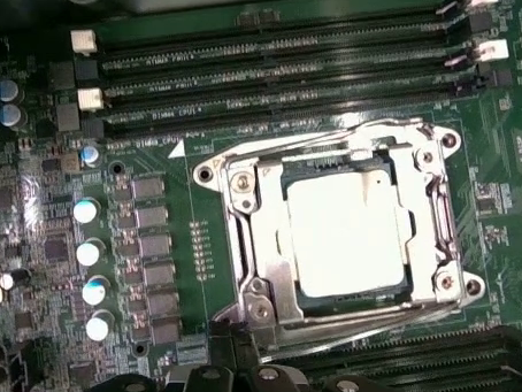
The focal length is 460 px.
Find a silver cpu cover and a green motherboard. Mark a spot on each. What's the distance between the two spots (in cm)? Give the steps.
Silver cpu cover: at (346, 252), depth ≈ 16.2 cm
Green motherboard: at (47, 174), depth ≈ 16.8 cm
Difference across the image ≈ 11.2 cm
Depth difference = 16.8 − 16.2 = 0.6 cm
Straight-line distance = √(difference across the image² + depth difference²) = √(11.2² + 0.6²) = 11.2 cm
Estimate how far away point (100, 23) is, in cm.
17.2
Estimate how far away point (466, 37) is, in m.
0.164
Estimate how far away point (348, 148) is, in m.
0.169
